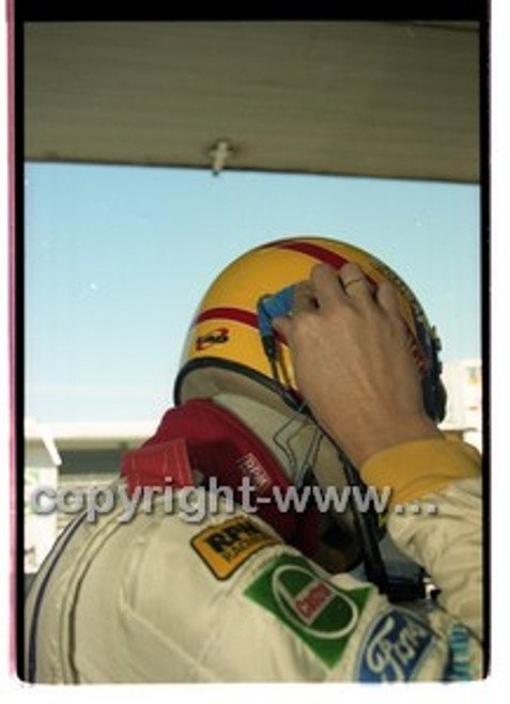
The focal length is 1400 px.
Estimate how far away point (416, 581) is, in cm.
184.6
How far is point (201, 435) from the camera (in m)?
1.73
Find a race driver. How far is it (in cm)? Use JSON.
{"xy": [272, 567], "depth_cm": 152.9}
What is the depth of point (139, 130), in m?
2.81
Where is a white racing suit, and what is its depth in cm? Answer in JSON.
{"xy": [263, 593], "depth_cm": 149.7}
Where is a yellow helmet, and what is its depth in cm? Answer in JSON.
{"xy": [241, 323], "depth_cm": 188.1}
